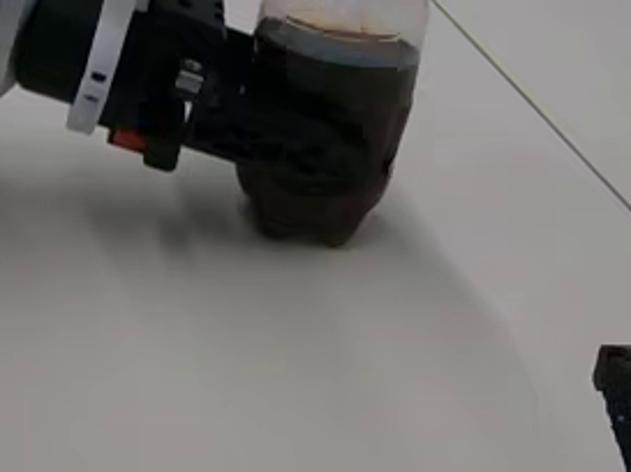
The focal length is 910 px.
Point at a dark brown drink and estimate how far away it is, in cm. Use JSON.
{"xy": [347, 79], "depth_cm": 33.7}
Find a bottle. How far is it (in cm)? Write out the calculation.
Pixel: (343, 17)
Edges: (260, 18), (419, 47)
Span in pixels = √((419 - 260)² + (47 - 18)²) = 162 px
Physical span ≈ 6.1 cm
Depth = focal length · physical span / span in pixels = 910 · 6.1 / 162 = 34.3 cm
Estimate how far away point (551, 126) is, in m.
0.488
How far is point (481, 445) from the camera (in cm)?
29.6
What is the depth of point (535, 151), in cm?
46.0
